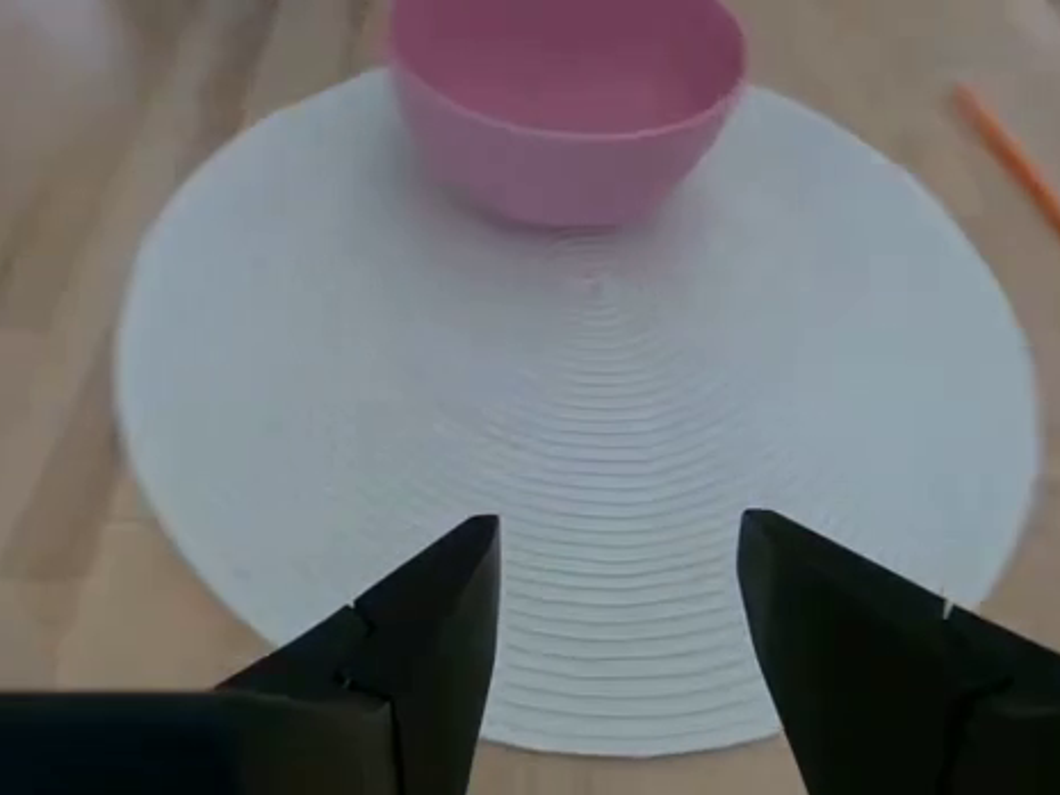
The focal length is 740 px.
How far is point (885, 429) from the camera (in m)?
0.282
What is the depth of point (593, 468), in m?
0.263
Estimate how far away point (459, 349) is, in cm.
28.8
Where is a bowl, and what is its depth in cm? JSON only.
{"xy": [566, 94], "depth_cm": 36.3}
